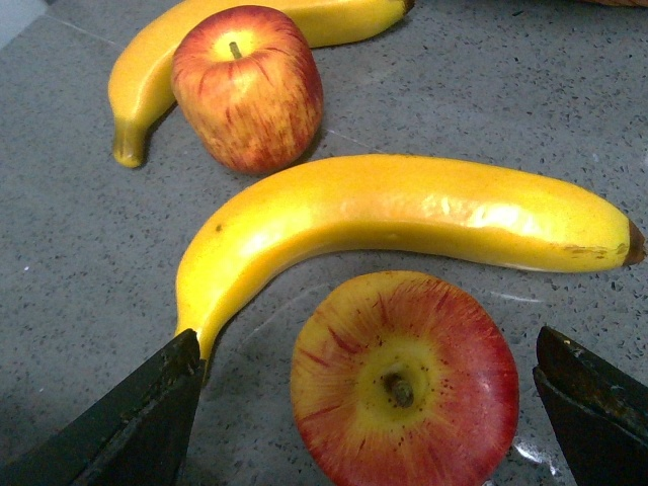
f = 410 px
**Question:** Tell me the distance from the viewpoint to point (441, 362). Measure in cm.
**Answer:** 10.6

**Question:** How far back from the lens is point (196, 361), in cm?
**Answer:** 9.2

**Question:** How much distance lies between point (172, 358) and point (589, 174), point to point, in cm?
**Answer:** 19.2

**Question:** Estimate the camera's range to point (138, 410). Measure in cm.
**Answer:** 6.9

